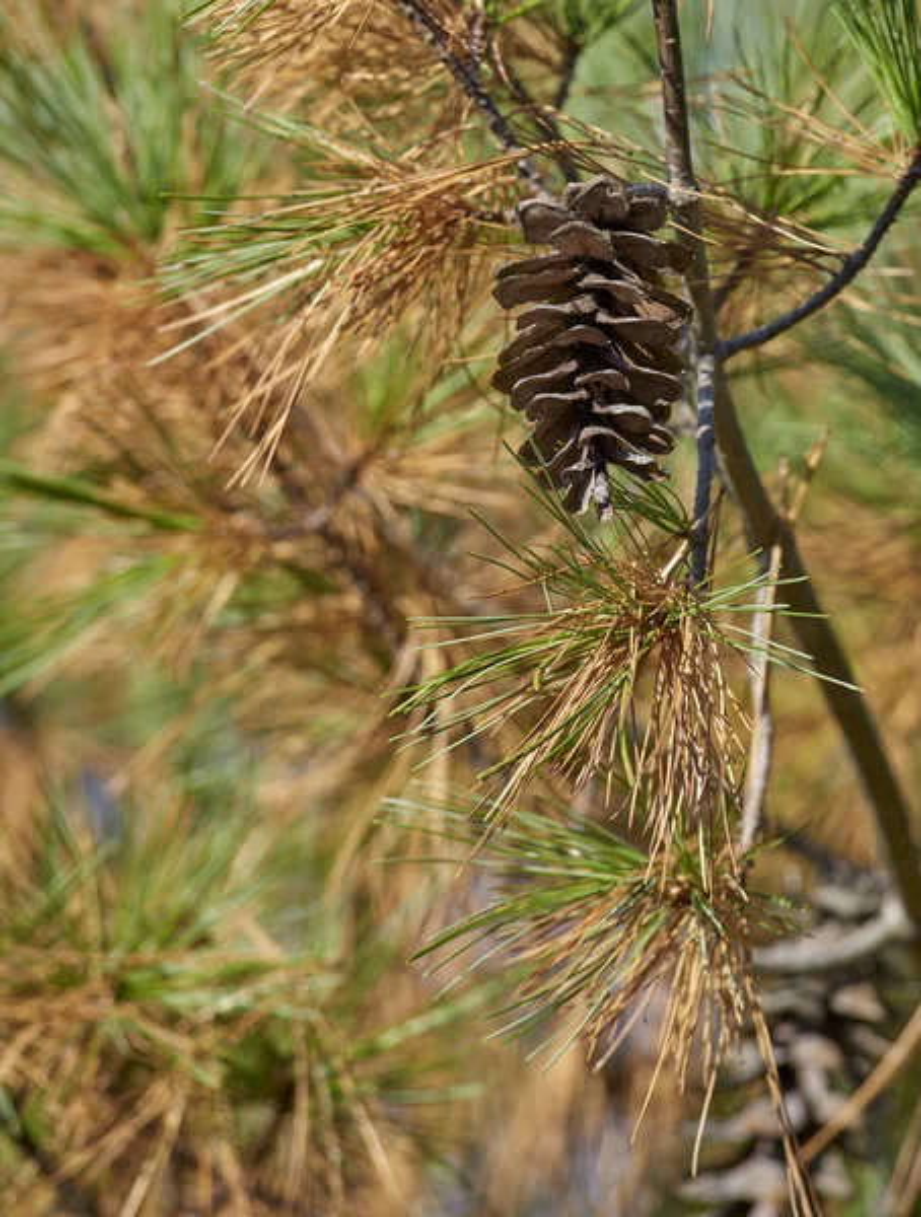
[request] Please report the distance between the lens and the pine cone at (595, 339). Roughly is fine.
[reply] 66 cm
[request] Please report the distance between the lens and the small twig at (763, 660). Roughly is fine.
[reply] 76 cm
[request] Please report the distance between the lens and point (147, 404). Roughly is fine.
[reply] 96 cm
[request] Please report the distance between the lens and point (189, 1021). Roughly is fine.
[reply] 98 cm
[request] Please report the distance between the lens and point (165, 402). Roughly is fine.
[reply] 99 cm
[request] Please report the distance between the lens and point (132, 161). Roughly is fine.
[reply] 99 cm
